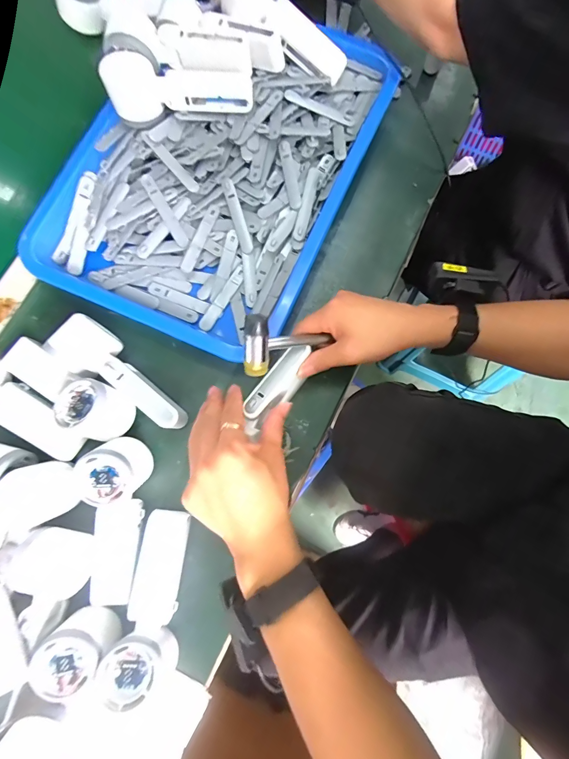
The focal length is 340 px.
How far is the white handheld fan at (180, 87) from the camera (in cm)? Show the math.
Edge pixels: (99, 62), (249, 111)
Real span ≈ 19.0 cm
Span in pixels = √((249 − 99)² + (111 − 62)²) = 158 px
Distance from the camera = focal length × real span ÷ span in pixels = 340 × 19.0 ÷ 158 = 40.9 cm
